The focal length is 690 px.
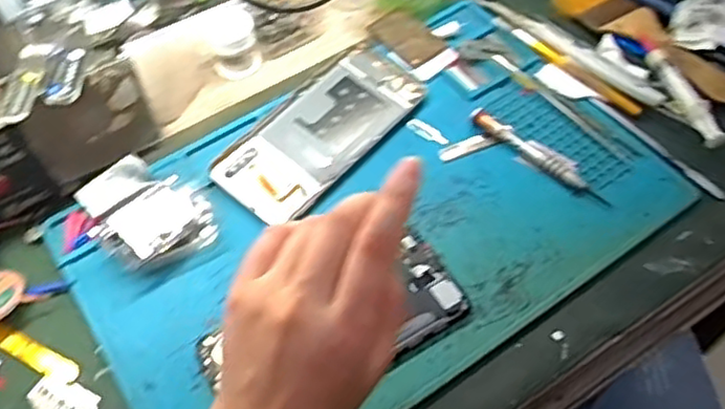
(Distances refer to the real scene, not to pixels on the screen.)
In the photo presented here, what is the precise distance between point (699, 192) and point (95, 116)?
412 millimetres

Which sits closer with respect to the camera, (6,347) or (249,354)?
(249,354)

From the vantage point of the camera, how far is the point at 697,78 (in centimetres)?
50.3

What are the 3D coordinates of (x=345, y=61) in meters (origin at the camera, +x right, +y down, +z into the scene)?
(-0.013, -0.111, 0.530)

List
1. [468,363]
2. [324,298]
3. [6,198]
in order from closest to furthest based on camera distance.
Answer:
[324,298] < [468,363] < [6,198]

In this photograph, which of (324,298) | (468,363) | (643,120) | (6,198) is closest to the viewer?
(324,298)

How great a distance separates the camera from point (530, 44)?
533mm

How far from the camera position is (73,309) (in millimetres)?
434

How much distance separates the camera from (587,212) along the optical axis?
45.6 centimetres

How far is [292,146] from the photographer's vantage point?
0.492 meters

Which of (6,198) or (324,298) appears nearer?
(324,298)

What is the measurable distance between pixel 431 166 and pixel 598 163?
116mm

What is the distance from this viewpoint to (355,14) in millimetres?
575

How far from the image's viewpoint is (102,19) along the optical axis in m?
0.586

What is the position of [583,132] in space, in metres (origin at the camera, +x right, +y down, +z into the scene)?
(0.157, -0.051, 0.488)

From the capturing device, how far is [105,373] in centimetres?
41.2

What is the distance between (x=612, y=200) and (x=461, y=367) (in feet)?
0.516

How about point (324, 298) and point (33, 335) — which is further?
point (33, 335)

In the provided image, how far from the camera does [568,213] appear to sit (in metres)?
0.458

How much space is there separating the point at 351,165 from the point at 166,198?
0.424ft

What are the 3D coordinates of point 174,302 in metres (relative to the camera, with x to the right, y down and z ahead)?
(-0.120, 0.063, 0.439)

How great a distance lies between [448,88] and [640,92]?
5.46 inches

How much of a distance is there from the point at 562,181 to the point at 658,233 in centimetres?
6.9
